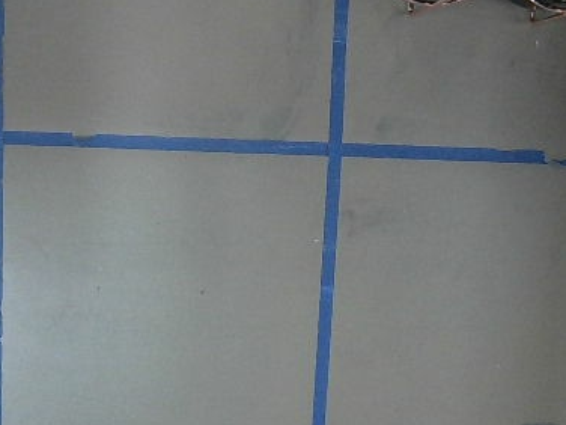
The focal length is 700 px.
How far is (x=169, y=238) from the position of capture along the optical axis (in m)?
0.510

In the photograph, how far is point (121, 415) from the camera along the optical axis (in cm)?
52.9

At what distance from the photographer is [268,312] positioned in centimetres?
52.2

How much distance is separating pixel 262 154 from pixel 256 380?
6.72 inches

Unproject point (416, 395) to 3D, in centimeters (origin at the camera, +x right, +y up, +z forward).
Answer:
(10.1, -13.8, 53.8)

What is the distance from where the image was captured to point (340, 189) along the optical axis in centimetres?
51.1

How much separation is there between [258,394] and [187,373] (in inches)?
2.20

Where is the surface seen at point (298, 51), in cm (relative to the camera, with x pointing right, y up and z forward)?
(1.1, 11.5, 49.4)

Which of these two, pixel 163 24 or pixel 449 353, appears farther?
pixel 449 353

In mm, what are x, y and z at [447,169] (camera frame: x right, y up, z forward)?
(120, 32, 512)

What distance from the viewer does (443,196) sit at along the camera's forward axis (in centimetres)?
51.5

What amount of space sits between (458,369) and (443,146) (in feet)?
0.556

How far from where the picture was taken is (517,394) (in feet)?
1.778

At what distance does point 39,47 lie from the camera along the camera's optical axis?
0.484m

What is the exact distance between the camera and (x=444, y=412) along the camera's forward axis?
54.1 centimetres

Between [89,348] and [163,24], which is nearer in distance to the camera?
[163,24]

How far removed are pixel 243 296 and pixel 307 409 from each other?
0.101 meters

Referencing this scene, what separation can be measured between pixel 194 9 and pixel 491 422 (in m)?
0.380

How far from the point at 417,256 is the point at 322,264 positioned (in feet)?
0.231

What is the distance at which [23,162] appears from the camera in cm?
49.5

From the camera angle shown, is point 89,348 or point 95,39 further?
point 89,348
